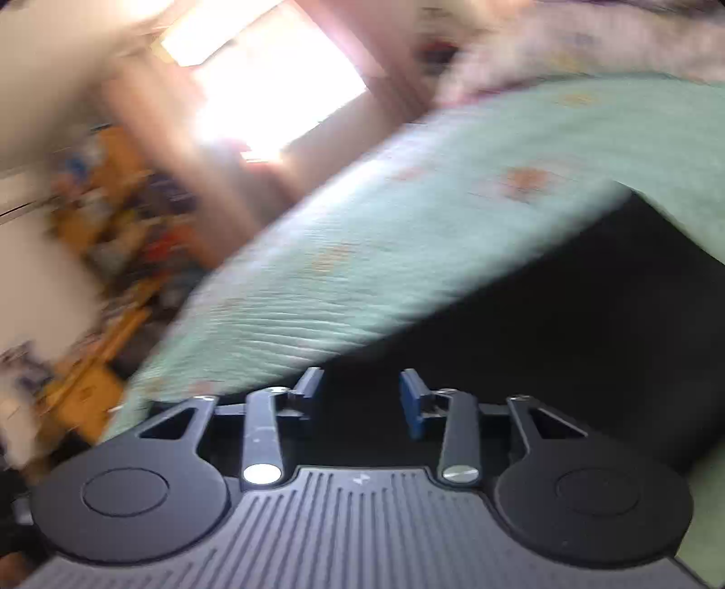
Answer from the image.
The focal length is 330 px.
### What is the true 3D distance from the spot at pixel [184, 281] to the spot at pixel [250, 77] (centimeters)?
around 165 cm

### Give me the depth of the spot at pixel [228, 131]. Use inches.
around 85 in

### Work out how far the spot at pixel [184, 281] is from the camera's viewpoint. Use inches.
around 90 in

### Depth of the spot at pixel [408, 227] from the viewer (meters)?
around 0.47 m

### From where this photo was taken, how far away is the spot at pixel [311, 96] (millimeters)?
around 2245 mm

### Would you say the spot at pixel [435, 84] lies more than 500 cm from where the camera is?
no

